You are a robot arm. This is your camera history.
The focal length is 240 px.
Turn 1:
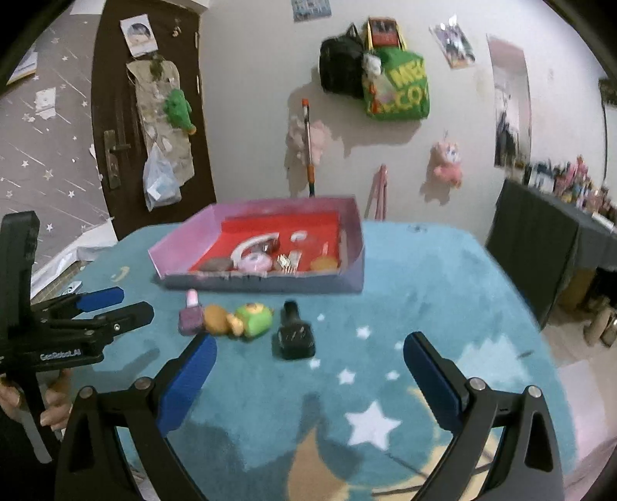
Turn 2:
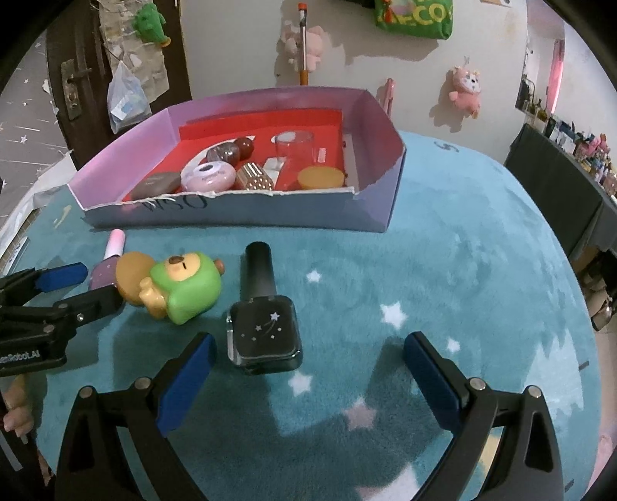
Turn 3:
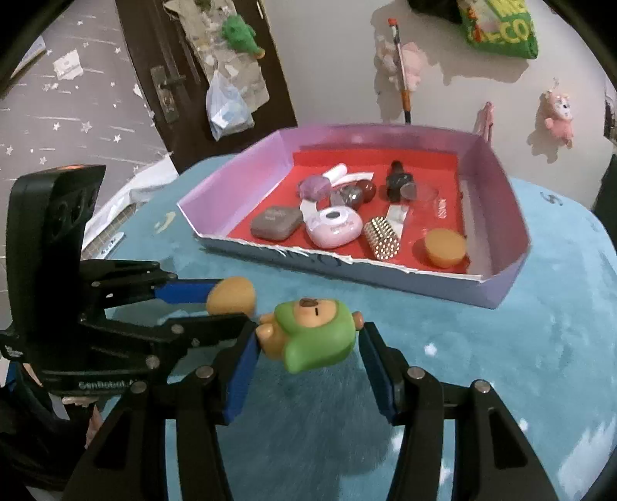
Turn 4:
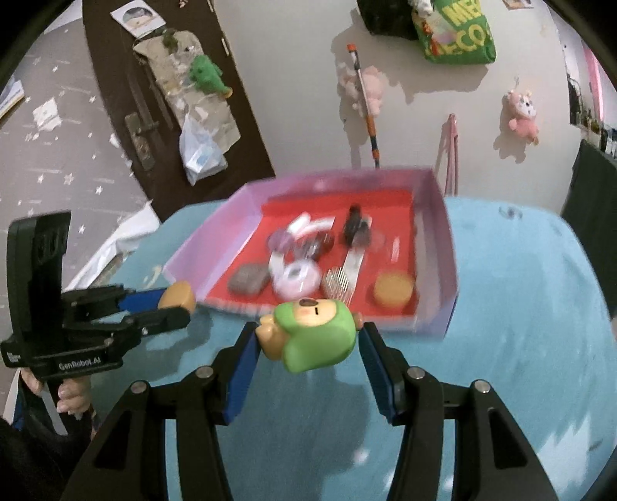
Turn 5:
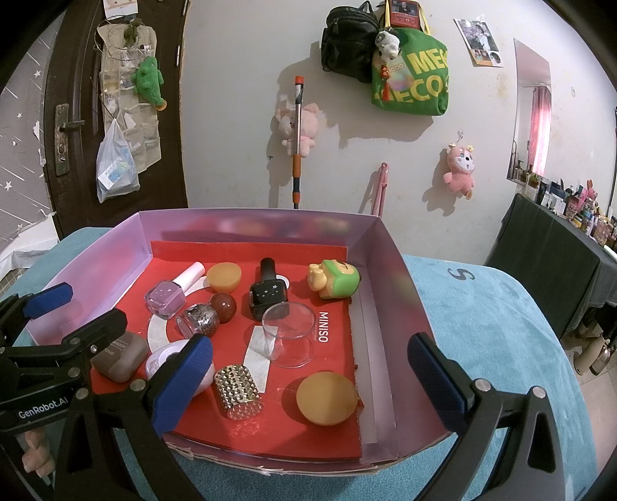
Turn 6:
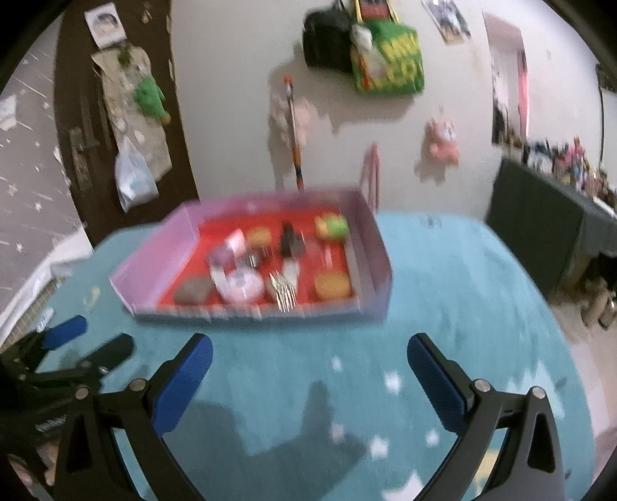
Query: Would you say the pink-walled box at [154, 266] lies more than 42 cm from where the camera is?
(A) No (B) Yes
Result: A
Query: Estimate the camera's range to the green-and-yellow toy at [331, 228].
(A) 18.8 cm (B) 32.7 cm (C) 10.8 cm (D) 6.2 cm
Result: B
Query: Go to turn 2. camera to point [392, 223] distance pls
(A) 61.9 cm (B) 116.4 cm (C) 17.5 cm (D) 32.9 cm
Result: C
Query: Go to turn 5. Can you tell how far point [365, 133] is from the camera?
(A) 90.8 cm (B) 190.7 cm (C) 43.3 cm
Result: A
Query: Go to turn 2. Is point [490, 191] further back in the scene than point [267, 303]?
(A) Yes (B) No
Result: A
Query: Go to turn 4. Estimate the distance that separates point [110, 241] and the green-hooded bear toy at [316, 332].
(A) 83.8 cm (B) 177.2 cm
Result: A
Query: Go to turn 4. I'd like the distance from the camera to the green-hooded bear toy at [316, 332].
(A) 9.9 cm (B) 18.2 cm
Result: A
